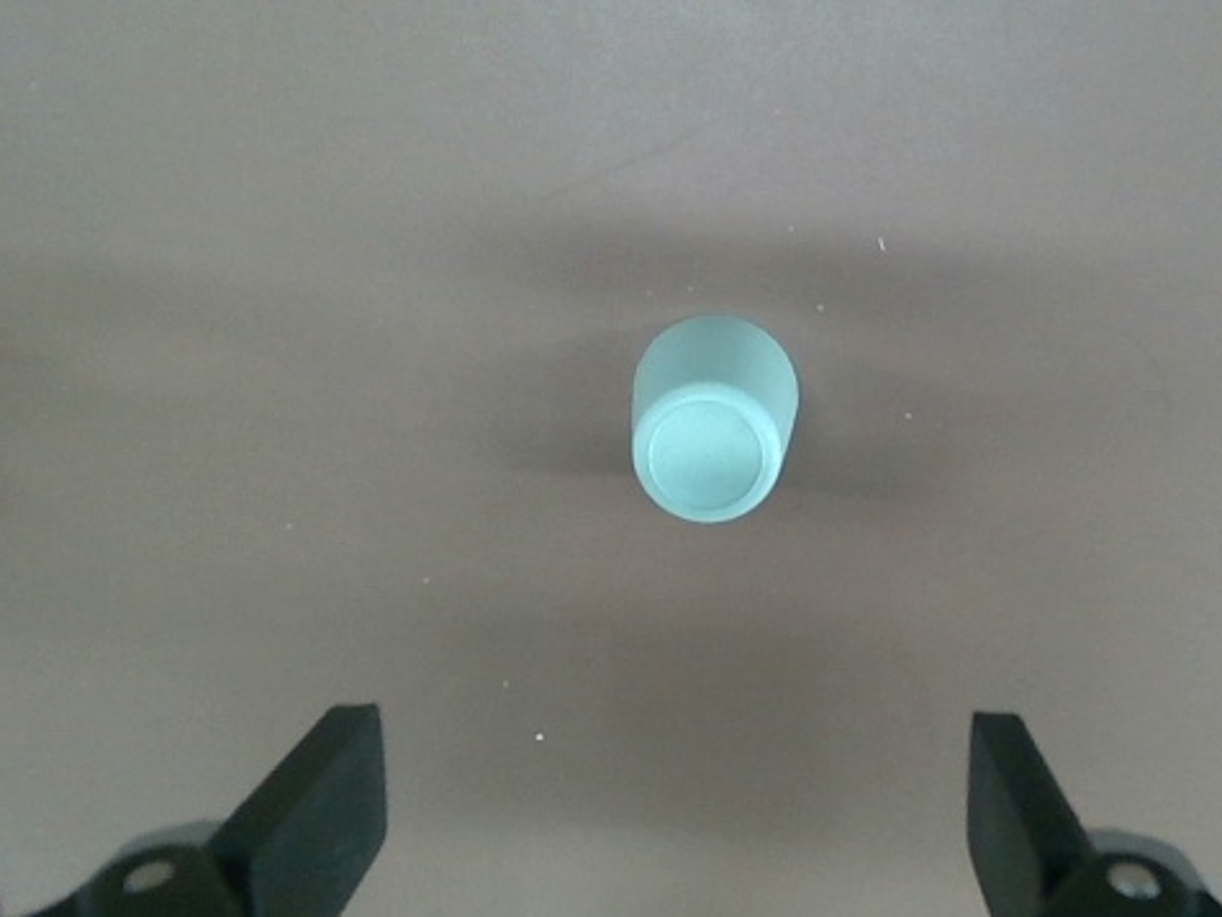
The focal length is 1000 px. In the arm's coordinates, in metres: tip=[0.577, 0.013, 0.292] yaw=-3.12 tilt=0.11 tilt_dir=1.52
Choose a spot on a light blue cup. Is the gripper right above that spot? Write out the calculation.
Light blue cup: pixel (714, 384)
Going straight down, the gripper lands at: (723, 405)
Offset right in the image ≈ -0.004 m
Offset up in the image ≈ 0.007 m
Image right, in the arm's axes = (cos(yaw), sin(yaw)) = (cos(-3.12), sin(-3.12)) = (-1.000, -0.022)
Image up, in the arm's axes = (-sin(yaw), cos(yaw)) = (0.022, -1.000)
Move = offset right * image right + offset up * image up = -0.004 * (-1.000, -0.022) + 0.007 * (0.022, -1.000) = (0.004, -0.007) m
New position = tip + move = (0.577, 0.013) + (0.004, -0.007) = (0.581, 0.006) m
Length of the move = sqrt(0.004^2 + (-0.007)^2) = 0.008 m
Lined up (within 0.02 m)? 0.008 < 0.02, so yes
